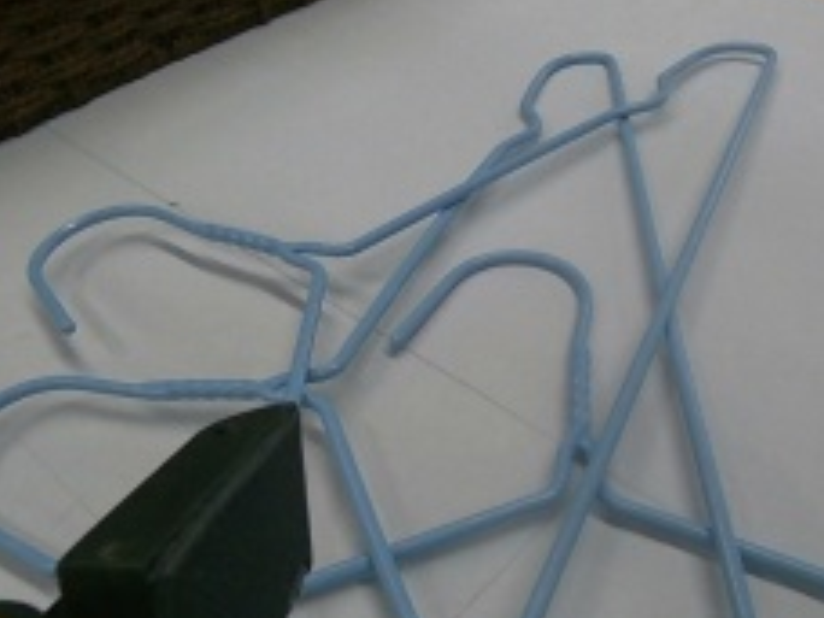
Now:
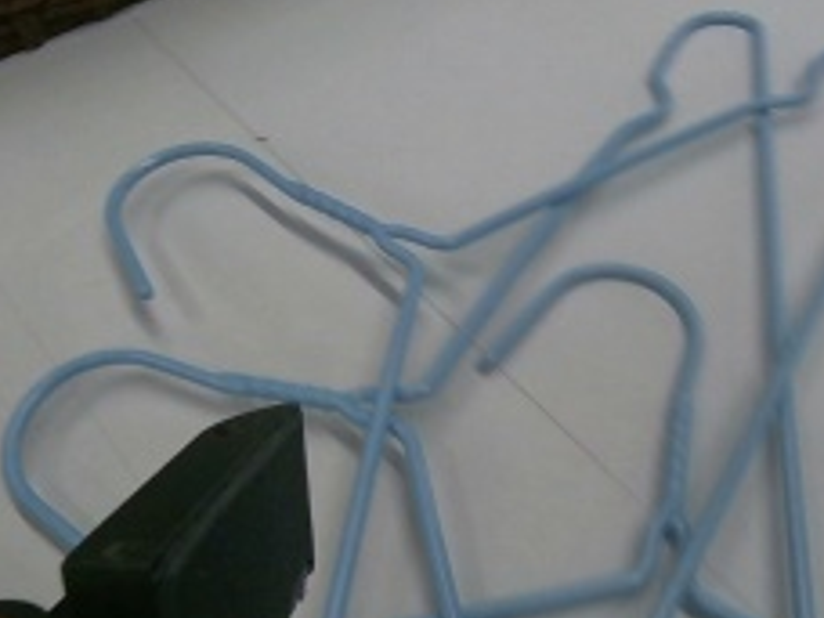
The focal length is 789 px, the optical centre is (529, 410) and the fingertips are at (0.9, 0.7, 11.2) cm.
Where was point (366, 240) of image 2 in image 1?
[274, 262]
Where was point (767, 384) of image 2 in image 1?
[654, 322]
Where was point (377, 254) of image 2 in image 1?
[285, 275]
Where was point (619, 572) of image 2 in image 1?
[536, 493]
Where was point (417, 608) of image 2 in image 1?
[347, 553]
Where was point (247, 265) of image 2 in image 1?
[164, 299]
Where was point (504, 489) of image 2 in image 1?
[420, 443]
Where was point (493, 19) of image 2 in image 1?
[374, 83]
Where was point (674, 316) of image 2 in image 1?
[564, 285]
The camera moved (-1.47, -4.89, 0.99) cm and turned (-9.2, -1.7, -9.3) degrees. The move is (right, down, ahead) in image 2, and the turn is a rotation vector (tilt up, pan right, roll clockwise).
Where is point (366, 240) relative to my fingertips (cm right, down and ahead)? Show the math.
In image 1: (274, 262)
Lens distortion: small
With the camera's turn undone = (274, 262) rotated by (9.2, 1.7, 9.3) degrees = (327, 88)
Parallax in y = 88 - 240 = -152 px
Pixels from centre = 88 - 410 = -322 px
Depth = (focal length * move down - pixels from centre * move ahead) / parallax = (789 * (-4.89) - (-322) * 0.99) / (-152) = (-3858.21 - (-318.78)) / (-152) = -3539.43 / (-152) = 23.3 cm
Right of the camera = (x - centre x) * depth / focal length = (366 - 529) * 23.3 / 789 = -4.8 cm
Down from the camera = (y - centre y) * depth / focal length = (240 - 410) * 23.3 / 789 = -5.0 cm
From the fingertips = (right, down, depth) - fingertips = (-4.8, -5.0, 23.3) - (0.9, 0.7, 11.2) = (-5.7, -5.7, 12.1) cm
Between the fingers? no
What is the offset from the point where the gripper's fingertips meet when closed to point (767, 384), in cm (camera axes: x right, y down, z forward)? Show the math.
In image 1: (654, 322)
Lens distortion: small
With the camera's turn undone = (654, 322) rotated by (9.2, 1.7, 9.3) degrees = (706, 214)
Parallax in y = 214 - 384 = -170 px
Pixels from centre = 214 - 410 = -196 px
Depth = (focal length * move down - pixels from centre * move ahead) / parallax = (789 * (-4.89) - (-196) * 0.99) / (-170) = (-3858.21 - (-194.04)) / (-170) = -3664.17 / (-170) = 21.6 cm
Right of the camera = (x - centre x) * depth / focal length = (767 - 529) * 21.6 / 789 = 6.5 cm
Down from the camera = (y - centre y) * depth / focal length = (384 - 410) * 21.6 / 789 = -0.7 cm
From the fingertips = (right, down, depth) - fingertips = (6.5, -0.7, 21.6) - (0.9, 0.7, 11.2) = (5.6, -1.4, 10.4) cm
Between the fingers? no
